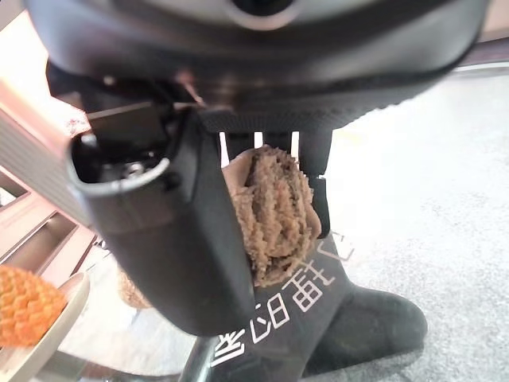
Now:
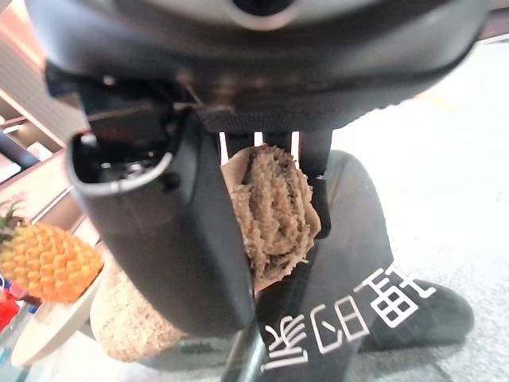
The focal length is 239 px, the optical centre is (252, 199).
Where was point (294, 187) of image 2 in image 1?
moved
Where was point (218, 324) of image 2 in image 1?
on the gripper
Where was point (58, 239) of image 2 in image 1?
[19, 280]
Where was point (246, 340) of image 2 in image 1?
[200, 340]
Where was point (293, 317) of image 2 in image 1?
hidden
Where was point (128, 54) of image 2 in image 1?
on the gripper
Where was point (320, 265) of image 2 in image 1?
hidden
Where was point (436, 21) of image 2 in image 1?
on the gripper
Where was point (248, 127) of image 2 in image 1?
on the gripper
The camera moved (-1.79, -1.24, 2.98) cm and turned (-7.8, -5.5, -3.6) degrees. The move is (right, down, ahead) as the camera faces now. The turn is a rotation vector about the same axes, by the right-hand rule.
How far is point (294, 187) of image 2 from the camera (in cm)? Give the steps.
Match in image 1: it moved, so can't triangulate
Estimated depth ≈ 10.4 cm
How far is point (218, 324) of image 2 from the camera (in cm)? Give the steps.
Match in image 1: it moves with the camera, so can't triangulate
Estimated depth ≈ 8.7 cm
